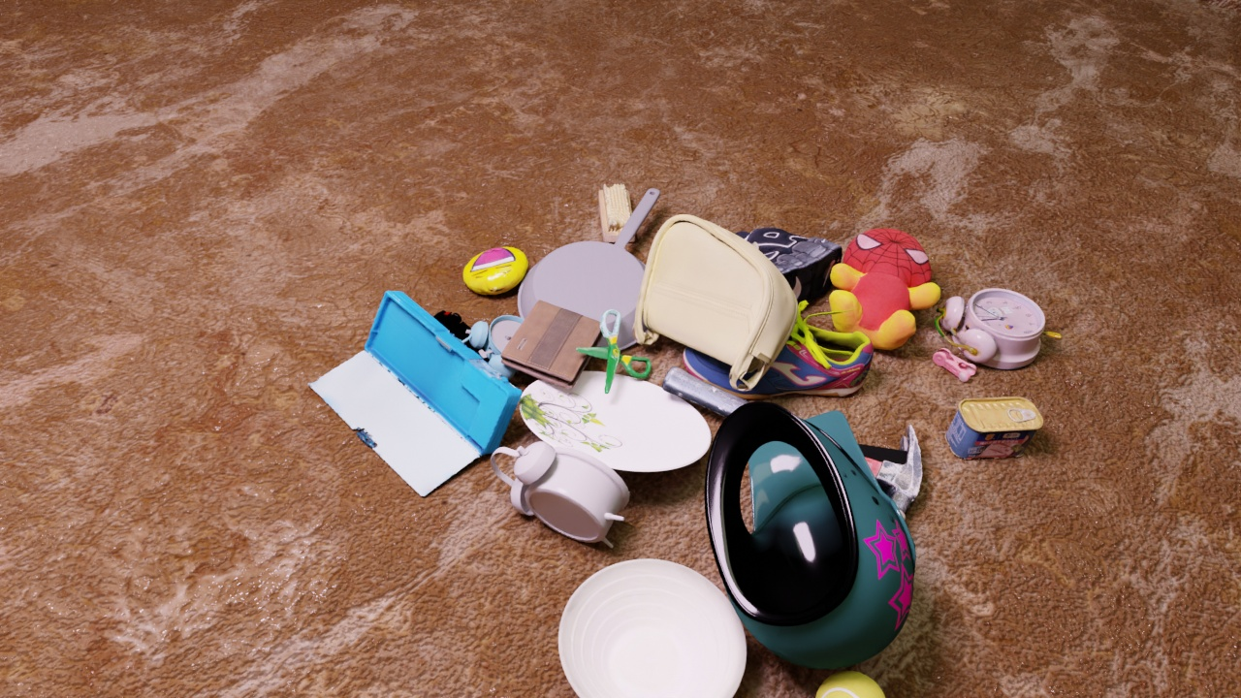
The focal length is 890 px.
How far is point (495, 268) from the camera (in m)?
1.25
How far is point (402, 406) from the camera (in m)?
1.05
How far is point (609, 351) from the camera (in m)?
1.12
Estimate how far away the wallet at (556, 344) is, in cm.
112.6
